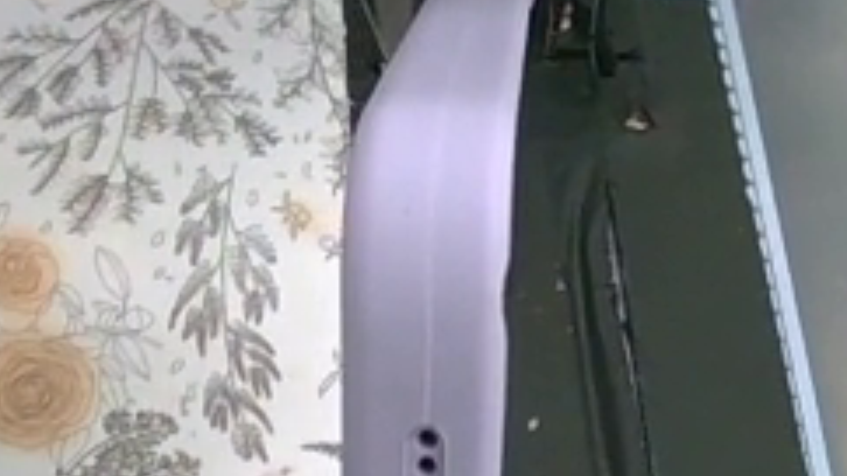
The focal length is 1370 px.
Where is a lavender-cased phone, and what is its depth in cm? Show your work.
Pixel: (435, 141)
Endpoints: (346, 409), (506, 419)
Apparent size = sqrt((506 - 346)^2 + (419 - 409)^2) = 160 px
Physical size ≈ 1.2 cm
Depth = focal length * physical size / apparent size = 1370 * 1.2 / 160 = 10.3 cm
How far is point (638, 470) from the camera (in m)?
0.463
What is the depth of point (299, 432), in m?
0.442
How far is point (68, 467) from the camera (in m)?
0.420
